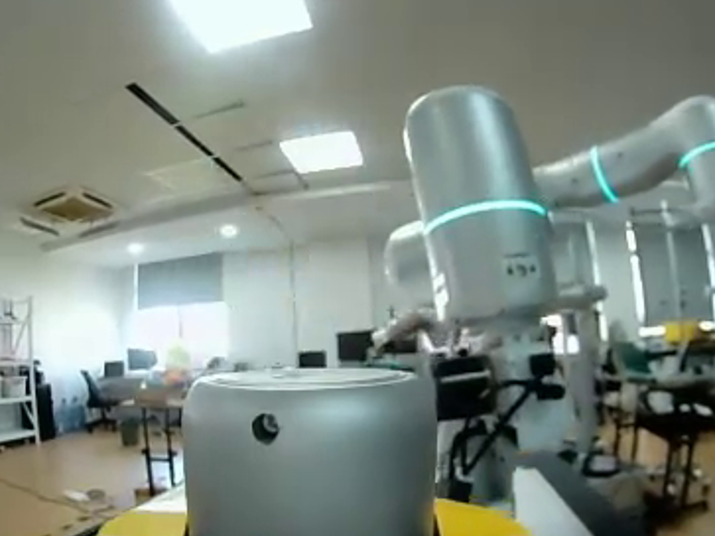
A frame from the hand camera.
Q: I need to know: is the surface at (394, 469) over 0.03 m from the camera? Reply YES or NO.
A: YES
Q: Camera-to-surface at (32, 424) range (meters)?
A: ~3.49 m
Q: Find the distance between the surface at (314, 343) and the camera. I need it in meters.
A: ~4.82 m
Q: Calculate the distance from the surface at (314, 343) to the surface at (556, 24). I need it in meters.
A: ~4.07 m
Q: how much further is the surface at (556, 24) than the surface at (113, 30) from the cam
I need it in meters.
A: ~0.26 m
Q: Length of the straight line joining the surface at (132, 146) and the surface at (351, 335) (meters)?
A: ~3.06 m
